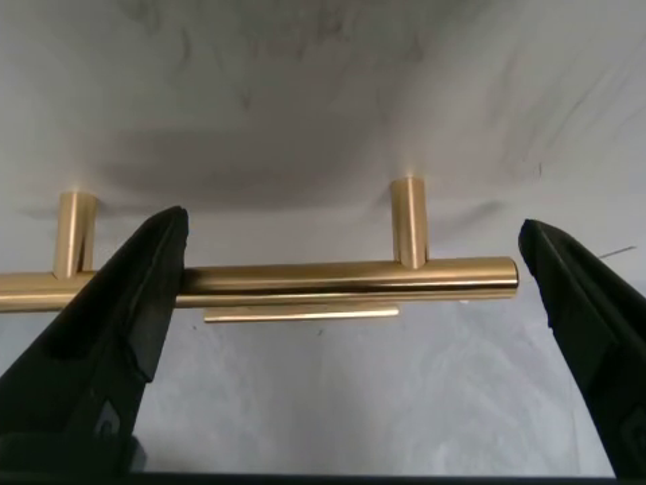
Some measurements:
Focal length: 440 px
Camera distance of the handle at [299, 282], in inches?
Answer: 5.1 inches
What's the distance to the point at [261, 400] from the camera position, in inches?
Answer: 20.3 inches
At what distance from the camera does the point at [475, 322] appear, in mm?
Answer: 466 millimeters
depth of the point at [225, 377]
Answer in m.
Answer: 0.532 meters
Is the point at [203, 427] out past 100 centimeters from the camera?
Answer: No
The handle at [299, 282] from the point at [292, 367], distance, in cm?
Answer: 40.6 centimeters
